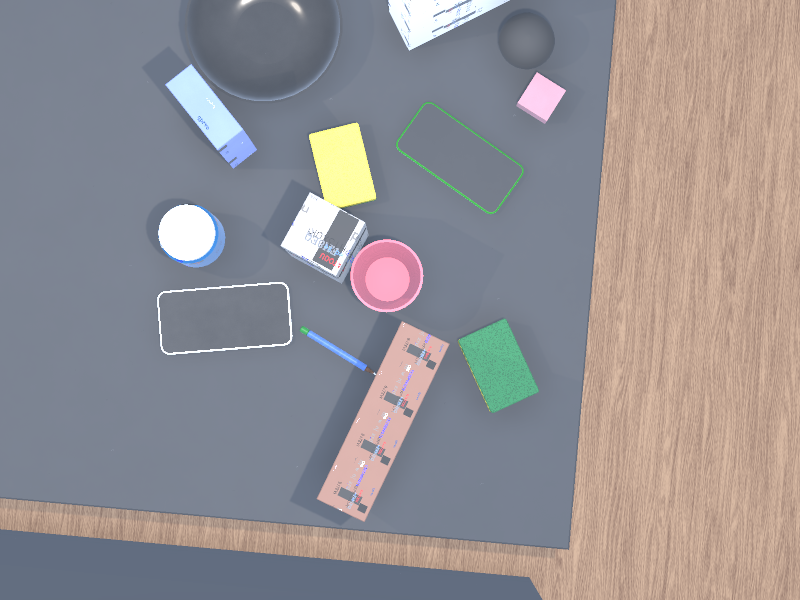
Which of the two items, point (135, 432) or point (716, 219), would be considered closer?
point (135, 432)

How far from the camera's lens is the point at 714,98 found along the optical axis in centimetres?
288.8

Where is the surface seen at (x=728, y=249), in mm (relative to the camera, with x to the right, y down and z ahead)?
(519, -80, 2880)

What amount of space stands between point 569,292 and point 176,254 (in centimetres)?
47.1

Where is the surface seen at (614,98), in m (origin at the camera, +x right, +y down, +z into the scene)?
(0.340, -0.319, 2.889)

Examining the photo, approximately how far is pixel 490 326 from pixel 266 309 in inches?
10.56

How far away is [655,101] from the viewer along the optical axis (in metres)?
2.888

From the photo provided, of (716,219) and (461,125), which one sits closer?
(461,125)

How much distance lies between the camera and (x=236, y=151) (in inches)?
82.56

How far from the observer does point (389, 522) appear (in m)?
2.174

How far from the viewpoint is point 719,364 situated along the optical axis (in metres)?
2.873

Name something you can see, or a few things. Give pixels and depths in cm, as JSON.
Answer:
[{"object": "box", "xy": [211, 116], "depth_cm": 200.2}, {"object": "phone", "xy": [224, 318], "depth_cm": 217.5}]

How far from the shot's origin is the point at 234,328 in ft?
7.135

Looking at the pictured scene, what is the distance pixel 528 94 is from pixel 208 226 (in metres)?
0.413

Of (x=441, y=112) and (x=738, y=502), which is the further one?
(x=738, y=502)

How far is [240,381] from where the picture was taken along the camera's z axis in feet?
7.154

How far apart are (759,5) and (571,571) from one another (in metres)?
0.943

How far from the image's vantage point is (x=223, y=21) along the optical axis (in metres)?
2.189
